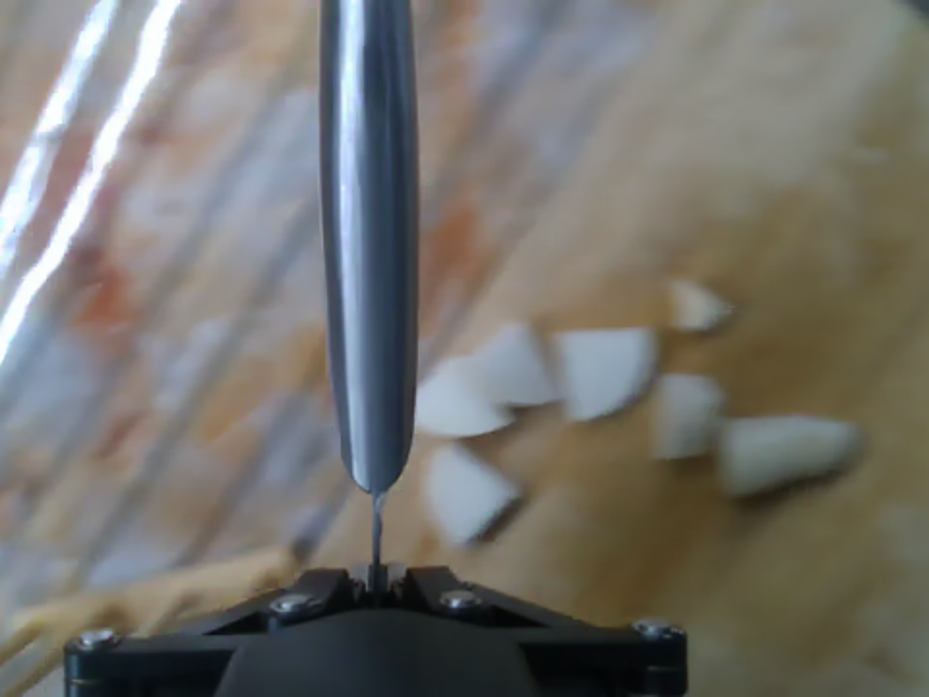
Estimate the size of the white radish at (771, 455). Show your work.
True size ≈ 4.8 cm
Edges: (720, 458), (853, 451)
Apparent size = √((853 - 720)² + (458 - 451)²) = 133 px
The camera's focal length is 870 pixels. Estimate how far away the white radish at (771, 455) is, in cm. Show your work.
Distance = focal length × true size / apparent size = 870 × 4.8 / 133 = 31.4 cm
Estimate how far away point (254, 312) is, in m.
0.40
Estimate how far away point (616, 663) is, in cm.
11.7
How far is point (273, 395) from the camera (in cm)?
40.2
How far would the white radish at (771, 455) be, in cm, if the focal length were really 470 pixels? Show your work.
Distance = focal length × true size / apparent size = 470 × 4.8 / 133 = 17.0 cm
